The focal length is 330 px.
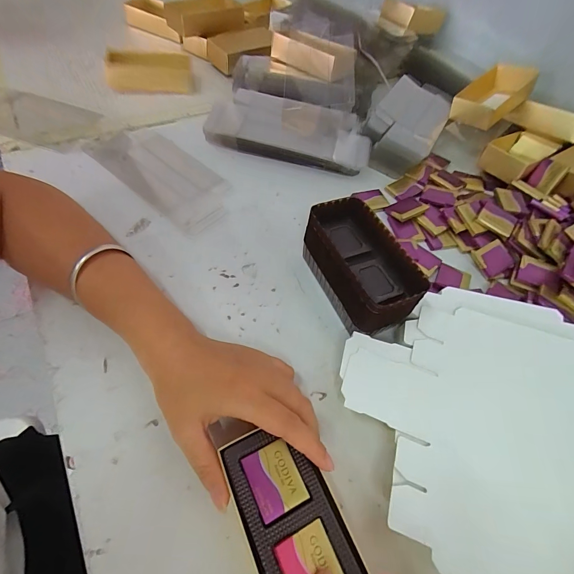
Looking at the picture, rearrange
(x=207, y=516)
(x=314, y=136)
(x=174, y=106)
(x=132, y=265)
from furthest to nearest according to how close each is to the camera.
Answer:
(x=174, y=106) → (x=314, y=136) → (x=132, y=265) → (x=207, y=516)

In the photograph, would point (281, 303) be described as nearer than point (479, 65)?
Yes

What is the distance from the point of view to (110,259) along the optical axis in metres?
0.27

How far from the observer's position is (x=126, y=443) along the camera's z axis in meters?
0.24

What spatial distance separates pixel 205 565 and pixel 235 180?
36.1cm

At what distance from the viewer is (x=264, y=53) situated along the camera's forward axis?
20.26 inches

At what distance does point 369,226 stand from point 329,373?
136 mm

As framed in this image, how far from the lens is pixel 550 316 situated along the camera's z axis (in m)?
0.29

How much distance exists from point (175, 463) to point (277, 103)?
1.372ft

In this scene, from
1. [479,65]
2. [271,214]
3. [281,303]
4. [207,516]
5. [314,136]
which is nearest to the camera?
[207,516]

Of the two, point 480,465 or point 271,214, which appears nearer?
point 480,465

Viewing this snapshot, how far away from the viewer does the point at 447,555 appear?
0.664 feet

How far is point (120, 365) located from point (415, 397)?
23.5 centimetres

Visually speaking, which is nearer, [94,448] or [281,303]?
[94,448]

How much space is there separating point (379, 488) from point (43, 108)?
0.59 m

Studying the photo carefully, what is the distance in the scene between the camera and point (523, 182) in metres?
0.41

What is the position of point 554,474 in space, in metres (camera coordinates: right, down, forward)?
(0.187, 0.131, 0.238)

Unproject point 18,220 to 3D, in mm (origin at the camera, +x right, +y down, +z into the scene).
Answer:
(-213, -53, 260)

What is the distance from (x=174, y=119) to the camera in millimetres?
460

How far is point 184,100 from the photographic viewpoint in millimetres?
487

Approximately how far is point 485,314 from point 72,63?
65.4cm

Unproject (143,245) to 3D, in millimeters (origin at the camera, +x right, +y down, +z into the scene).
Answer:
(-147, -43, 338)

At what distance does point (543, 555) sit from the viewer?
0.690 feet
